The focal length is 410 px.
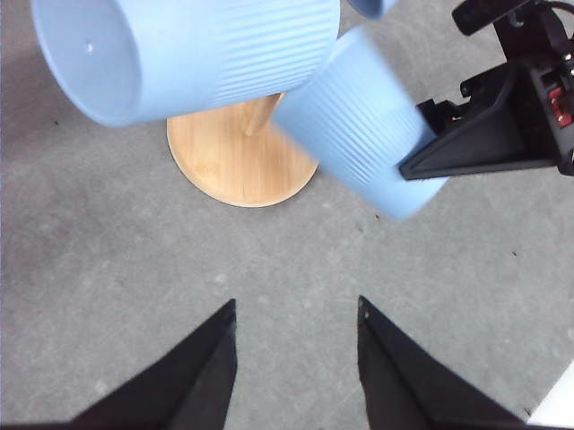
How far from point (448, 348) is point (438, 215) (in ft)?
0.457

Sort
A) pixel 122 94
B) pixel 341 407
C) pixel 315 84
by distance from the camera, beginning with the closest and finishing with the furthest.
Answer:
pixel 122 94, pixel 315 84, pixel 341 407

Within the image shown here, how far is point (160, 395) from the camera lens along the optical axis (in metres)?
0.076

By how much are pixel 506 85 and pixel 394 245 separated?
23.3 cm

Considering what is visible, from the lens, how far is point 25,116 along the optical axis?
0.364m

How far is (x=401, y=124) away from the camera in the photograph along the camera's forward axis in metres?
0.220

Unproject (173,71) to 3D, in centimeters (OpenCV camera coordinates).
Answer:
(-4.2, -4.9, 13.9)

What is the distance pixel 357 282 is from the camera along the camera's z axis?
409 millimetres

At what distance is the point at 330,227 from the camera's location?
1.362ft

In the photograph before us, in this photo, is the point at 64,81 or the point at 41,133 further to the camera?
the point at 41,133

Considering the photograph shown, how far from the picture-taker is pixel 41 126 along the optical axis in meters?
0.366

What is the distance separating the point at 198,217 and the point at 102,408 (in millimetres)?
318

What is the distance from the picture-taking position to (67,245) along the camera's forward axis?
34.9cm

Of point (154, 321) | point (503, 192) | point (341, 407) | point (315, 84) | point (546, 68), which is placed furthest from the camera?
point (503, 192)

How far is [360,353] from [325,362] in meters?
0.284

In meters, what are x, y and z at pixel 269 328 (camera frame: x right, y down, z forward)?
(-0.027, 0.105, 0.376)

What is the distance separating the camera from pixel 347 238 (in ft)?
1.368

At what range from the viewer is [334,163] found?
8.96 inches

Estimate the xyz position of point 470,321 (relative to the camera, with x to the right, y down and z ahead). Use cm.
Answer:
(18.0, 11.2, 43.0)

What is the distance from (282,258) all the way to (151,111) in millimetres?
263

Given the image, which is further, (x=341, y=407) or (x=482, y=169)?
(x=341, y=407)

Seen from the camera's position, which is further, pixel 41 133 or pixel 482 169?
pixel 41 133
